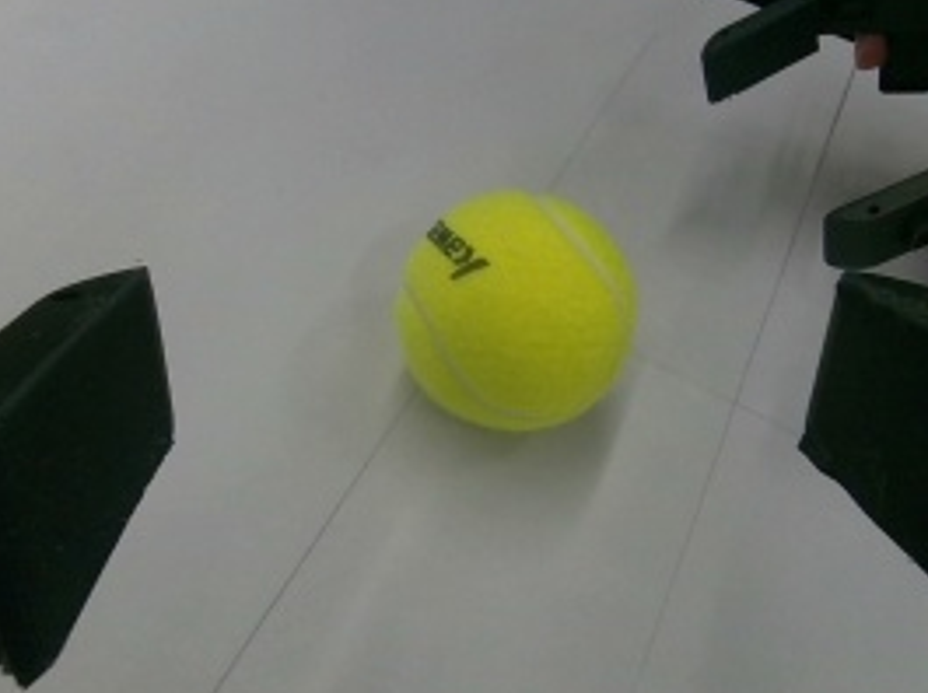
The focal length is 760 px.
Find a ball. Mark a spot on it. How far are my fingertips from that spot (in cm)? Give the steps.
Where the fingertips would meet: pixel (474, 342), depth ≈ 10.8 cm
Ball: pixel (516, 309), depth ≈ 18.4 cm
Ahead = object depth - fingertip depth = 18.4 - 10.8 = 7.6 cm
Right of the fingertips ≈ 1.3 cm
Down from the fingertips ≈ -1.1 cm
Total distance = √(ahead² + right² + down²) = √(7.6² + 1.3² + (-1.1)²) = 7.8 cm
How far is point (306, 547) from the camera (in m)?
0.203
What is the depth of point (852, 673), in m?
0.207
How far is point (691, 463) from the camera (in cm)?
23.7
